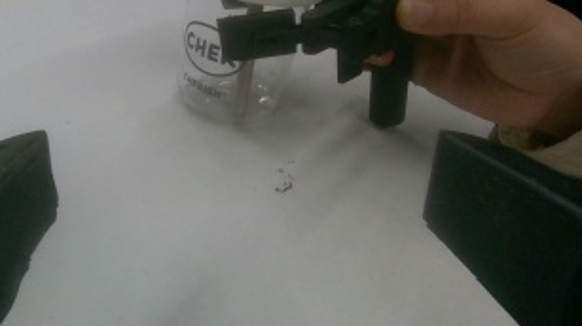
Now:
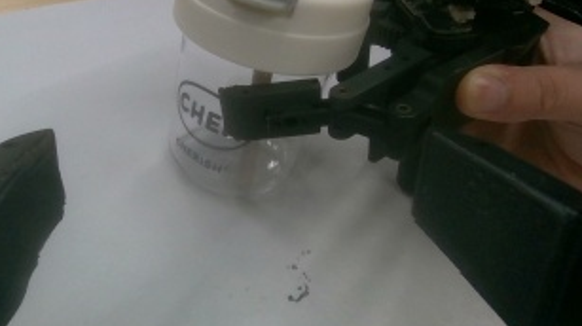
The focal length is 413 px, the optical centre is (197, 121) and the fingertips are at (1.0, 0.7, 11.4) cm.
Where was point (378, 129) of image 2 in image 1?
[338, 41]
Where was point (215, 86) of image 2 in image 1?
[214, 19]
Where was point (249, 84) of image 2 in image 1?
[241, 15]
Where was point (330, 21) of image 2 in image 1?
out of view
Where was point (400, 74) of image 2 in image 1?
[356, 3]
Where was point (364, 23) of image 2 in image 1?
out of view
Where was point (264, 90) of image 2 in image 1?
[252, 17]
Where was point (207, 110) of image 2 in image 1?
[209, 43]
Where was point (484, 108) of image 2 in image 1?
[416, 22]
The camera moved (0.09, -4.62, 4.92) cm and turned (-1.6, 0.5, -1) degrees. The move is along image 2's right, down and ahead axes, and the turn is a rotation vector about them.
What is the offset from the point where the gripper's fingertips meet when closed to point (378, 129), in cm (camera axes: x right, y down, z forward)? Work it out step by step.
Same point in image 1: (338, 41)
Lens distortion: small
Without the rotation = (338, 41) rotated by (1.6, -0.5, 1) degrees = (336, 32)
Disparity in y = 32 - 129 = -97 px
Pixels from centre = 32 - 121 = -89 px
Depth = (focal length × move down - pixels from centre × move ahead) / disparity = (413 × (-4.62) - (-89) × 4.92) / (-97) = (-1908.06 - (-437.88)) / (-97) = -1470.18 / (-97) = 15.2 cm
Right of the camera = (x - centre x) × depth / focal length = (378 - 197) × 15.2 / 413 = 6.7 cm
Down from the camera = (y - centre y) × depth / focal length = (129 - 121) × 15.2 / 413 = 0.3 cm
Offset = (right, down, depth) - fingertips = (6.7, 0.3, 15.2) - (1.0, 0.7, 11.4) = (5.7, -0.4, 3.8) cm
Is that point where the fingertips would close? no
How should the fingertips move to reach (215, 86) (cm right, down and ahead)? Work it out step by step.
Same point in image 1: (214, 19)
Lens distortion: small
Without the rotation = (214, 19) rotated by (1.6, -0.5, 1) degrees = (212, 7)
Disparity in y = 7 - 86 = -79 px
Pixels from centre = 7 - 121 = -114 px
Depth = (focal length × move down - pixels from centre × move ahead) / disparity = (413 × (-4.62) - (-114) × 4.92) / (-79) = (-1908.06 - (-560.88)) / (-79) = -1347.18 / (-79) = 17.1 cm
Right of the camera = (x - centre x) × depth / focal length = (215 - 197) × 17.1 / 413 = 0.7 cm
Down from the camera = (y - centre y) × depth / focal length = (86 - 121) × 17.1 / 413 = -1.4 cm
Offset = (right, down, depth) - fingertips = (0.7, -1.4, 17.1) - (1.0, 0.7, 11.4) = (-0.3, -2.1, 5.7) cm
Is that point where the fingertips would close? no
